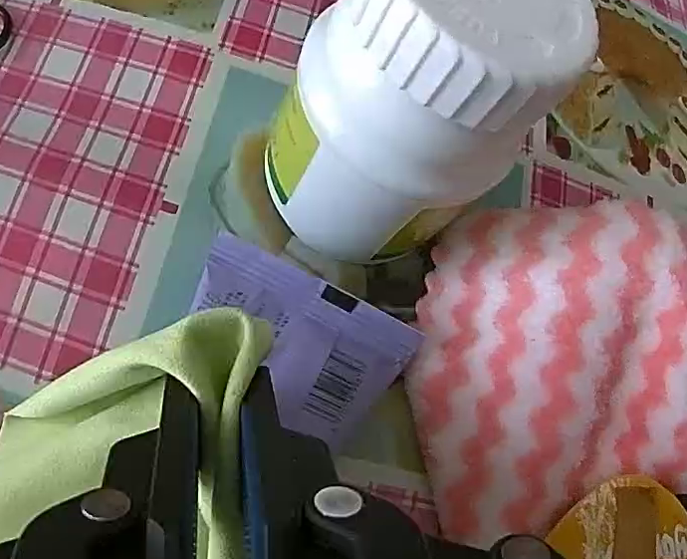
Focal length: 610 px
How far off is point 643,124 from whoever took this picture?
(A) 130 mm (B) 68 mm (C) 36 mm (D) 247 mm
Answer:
D
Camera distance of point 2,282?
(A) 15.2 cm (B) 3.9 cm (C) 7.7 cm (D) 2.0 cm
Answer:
A
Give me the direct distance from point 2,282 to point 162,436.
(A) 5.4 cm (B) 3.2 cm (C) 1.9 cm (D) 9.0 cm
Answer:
D
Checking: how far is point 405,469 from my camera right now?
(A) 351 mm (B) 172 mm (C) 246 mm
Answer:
B
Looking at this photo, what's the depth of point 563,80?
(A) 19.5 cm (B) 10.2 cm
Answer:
B
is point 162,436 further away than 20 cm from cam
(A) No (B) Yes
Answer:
A
